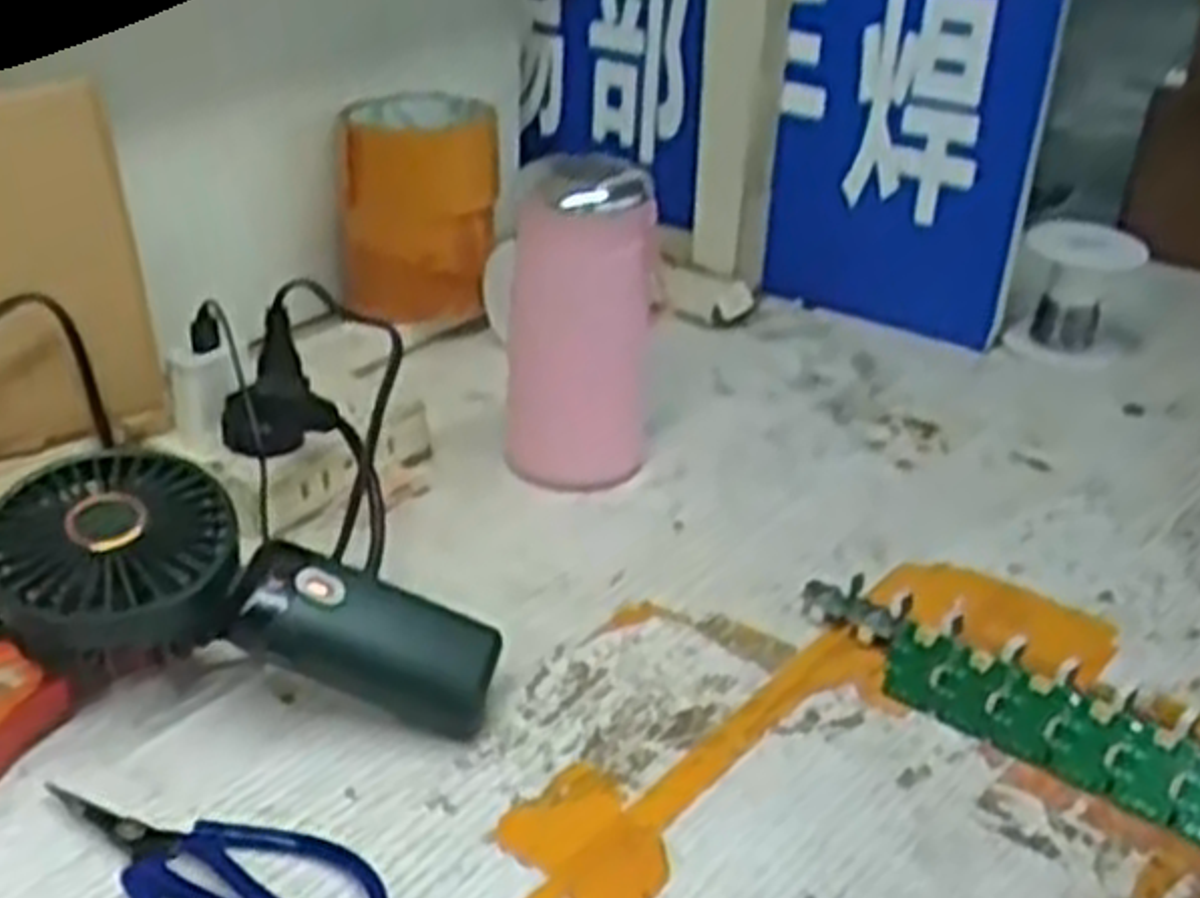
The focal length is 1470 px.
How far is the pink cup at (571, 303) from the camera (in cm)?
67.3
